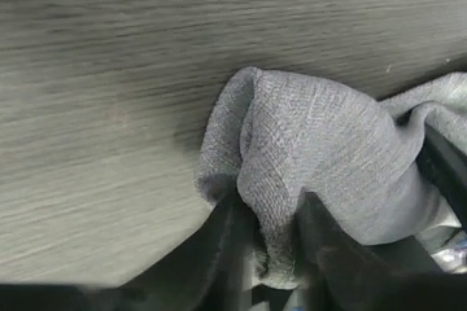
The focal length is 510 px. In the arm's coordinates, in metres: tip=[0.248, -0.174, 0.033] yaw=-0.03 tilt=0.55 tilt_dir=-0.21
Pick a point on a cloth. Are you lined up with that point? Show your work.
Cloth: pixel (287, 135)
Spot straight below the gripper: (236, 140)
Gap right in the image ≈ 0.007 m
Gap up in the image ≈ 0.021 m
Image right, in the arm's axes = (cos(yaw), sin(yaw)) = (cos(-0.03), sin(-0.03)) = (1.000, -0.030)
Image up, in the arm's axes = (-sin(yaw), cos(yaw)) = (0.030, 1.000)
Move = gap right · image right + gap up · image up = 0.007 · (1.000, -0.030) + 0.021 · (0.030, 1.000) = (0.008, 0.021) m
Goal = tip + move = (0.248, -0.174) + (0.008, 0.021) = (0.256, -0.153) m
Distance to move = √(0.008² + 0.021²) = 0.022 m
Lined up (within 0.02 m)? 0.022 ≥ 0.02, so no
